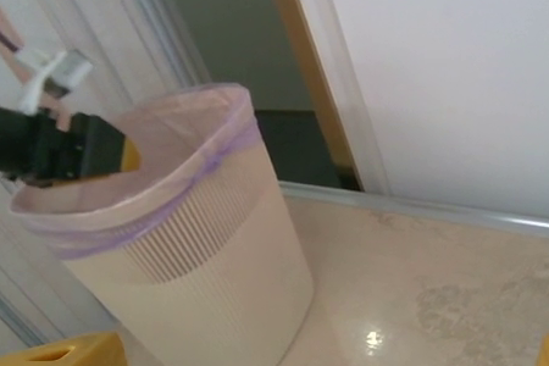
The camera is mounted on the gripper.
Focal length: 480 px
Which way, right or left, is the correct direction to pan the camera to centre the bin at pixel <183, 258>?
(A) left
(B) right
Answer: A
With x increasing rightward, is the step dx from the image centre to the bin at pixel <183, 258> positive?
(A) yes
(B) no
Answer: B
